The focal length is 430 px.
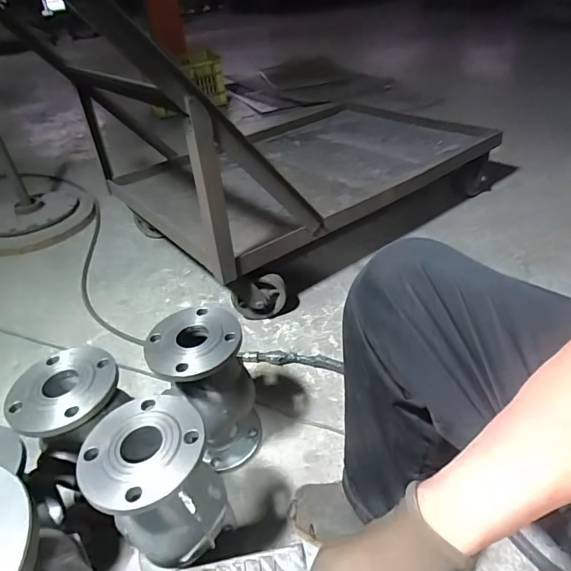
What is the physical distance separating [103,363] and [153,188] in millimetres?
893

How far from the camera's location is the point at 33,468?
2.117 feet

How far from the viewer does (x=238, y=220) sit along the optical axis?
1.160 metres

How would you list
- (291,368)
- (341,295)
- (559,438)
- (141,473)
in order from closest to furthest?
(559,438)
(141,473)
(291,368)
(341,295)

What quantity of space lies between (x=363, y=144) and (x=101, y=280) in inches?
42.51

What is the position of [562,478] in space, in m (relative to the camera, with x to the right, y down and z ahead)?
(0.194, 0.135, 0.302)

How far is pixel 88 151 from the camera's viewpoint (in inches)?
86.04

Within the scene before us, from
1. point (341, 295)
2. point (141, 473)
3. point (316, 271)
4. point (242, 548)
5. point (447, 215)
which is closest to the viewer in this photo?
point (141, 473)

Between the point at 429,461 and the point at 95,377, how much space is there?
0.472 m

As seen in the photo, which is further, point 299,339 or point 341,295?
point 341,295

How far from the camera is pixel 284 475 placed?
0.781 meters

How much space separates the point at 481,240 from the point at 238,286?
86.9 centimetres

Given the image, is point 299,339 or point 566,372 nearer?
point 566,372

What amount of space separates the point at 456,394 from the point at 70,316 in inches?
41.29

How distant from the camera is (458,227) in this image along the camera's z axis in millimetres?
1482

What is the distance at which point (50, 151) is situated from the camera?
2.453 meters

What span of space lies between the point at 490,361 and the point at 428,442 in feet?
0.440

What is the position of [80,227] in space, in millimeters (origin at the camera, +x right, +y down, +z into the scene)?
(-757, -216, 1575)

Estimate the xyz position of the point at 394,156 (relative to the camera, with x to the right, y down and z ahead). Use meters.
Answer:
(0.392, -0.464, 1.522)

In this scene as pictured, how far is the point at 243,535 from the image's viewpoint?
706 mm

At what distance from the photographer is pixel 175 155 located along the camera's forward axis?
1.513 metres

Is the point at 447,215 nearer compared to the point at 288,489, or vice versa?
the point at 288,489

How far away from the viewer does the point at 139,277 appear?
52.73 inches
